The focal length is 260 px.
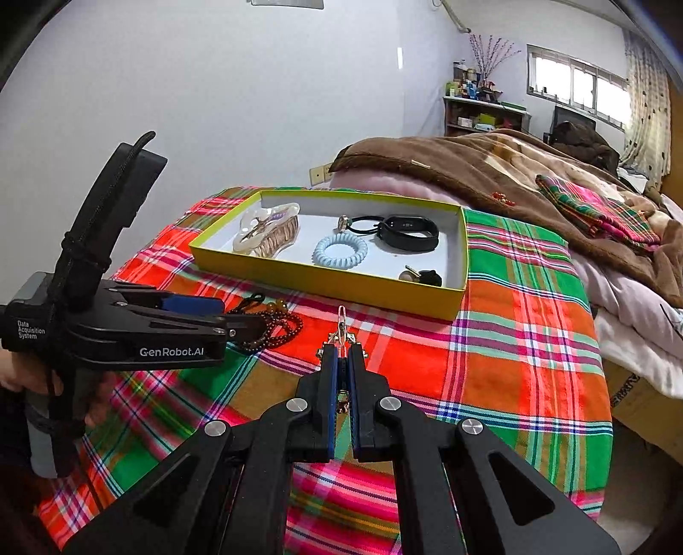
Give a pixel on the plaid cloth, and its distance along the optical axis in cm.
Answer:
(512,342), 16.8 cm

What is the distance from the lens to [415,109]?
1523 mm

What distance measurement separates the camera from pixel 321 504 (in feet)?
0.34

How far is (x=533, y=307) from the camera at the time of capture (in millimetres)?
191

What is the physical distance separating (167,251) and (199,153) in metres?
0.71

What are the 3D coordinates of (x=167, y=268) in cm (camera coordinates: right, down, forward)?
(-21.7, -2.3, 28.0)

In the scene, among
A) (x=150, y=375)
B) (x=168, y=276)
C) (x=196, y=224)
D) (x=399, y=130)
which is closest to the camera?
(x=150, y=375)

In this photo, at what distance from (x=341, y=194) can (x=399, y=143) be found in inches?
12.87

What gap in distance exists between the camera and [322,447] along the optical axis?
6.3cm

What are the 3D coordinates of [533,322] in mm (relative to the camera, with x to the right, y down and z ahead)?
(165, 30, 178)

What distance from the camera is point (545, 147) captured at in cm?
105.5

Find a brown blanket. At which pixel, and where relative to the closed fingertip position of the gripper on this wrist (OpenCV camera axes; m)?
(512, 171), offset (0.478, -0.356, 0.430)

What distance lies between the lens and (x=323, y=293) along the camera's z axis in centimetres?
22.2

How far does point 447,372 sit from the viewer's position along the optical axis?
6.25 inches

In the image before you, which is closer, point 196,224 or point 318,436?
point 318,436

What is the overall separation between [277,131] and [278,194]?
33.16 inches

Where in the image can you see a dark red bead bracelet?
[273, 329]

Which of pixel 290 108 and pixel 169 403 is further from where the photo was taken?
pixel 290 108

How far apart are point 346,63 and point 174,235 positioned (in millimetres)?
1283

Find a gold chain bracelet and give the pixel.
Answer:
[342, 329]

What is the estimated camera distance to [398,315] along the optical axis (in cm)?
20.4

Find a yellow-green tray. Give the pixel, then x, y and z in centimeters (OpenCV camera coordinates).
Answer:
(325, 284), at (-1.2, -0.2, 21.4)
